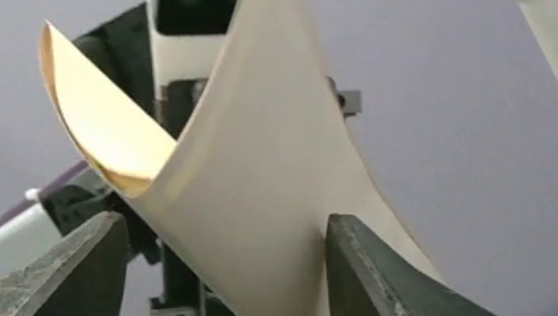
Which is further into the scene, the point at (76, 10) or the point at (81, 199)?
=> My answer is the point at (76, 10).
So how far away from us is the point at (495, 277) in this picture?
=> It's 0.844 m away.
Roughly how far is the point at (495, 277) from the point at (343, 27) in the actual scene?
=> Somewhere around 0.353 m.
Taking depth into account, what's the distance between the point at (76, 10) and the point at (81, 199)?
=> I get 0.472 m.
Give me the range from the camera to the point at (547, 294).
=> 0.852 m.
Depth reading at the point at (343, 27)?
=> Roughly 0.778 m from the viewpoint.
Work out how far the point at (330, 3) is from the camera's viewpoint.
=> About 0.773 m from the camera.
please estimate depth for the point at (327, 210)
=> Roughly 0.152 m from the viewpoint.
